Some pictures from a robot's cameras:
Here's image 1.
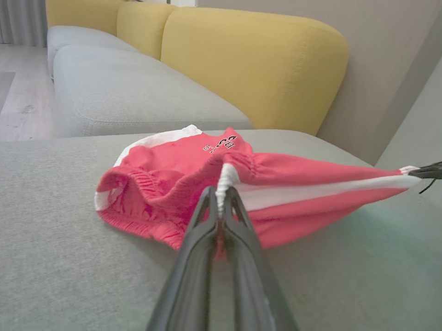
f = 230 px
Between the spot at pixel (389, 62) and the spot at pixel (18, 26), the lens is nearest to the spot at pixel (389, 62).
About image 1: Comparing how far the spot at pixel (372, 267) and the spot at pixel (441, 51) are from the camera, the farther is the spot at pixel (441, 51).
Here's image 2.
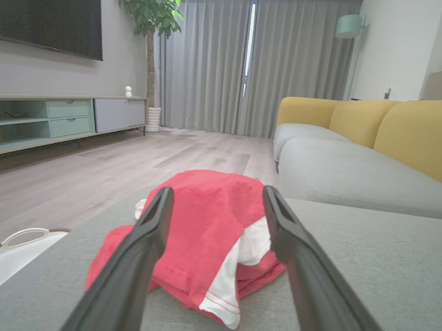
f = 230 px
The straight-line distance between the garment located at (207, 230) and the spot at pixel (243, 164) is 75.3in.
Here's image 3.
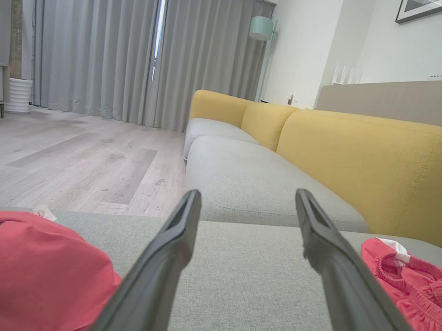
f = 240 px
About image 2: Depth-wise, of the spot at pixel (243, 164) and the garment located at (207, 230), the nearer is the garment located at (207, 230).
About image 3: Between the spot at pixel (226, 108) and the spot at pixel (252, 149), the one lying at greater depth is the spot at pixel (226, 108).
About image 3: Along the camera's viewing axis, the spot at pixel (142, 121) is 141.8in out.
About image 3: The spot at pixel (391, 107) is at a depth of 45.7in.
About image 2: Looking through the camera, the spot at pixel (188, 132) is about 143.8in away.
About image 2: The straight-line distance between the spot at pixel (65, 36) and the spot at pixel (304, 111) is 101.5in.
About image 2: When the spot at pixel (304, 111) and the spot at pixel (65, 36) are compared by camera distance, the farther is the spot at pixel (304, 111).
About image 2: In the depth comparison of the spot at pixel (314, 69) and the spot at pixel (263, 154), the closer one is the spot at pixel (263, 154).
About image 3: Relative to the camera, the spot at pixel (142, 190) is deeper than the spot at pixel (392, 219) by 28.4in.
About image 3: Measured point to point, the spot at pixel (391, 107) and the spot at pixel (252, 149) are 30.0in apart.
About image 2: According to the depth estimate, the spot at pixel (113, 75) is 108.8in from the camera.
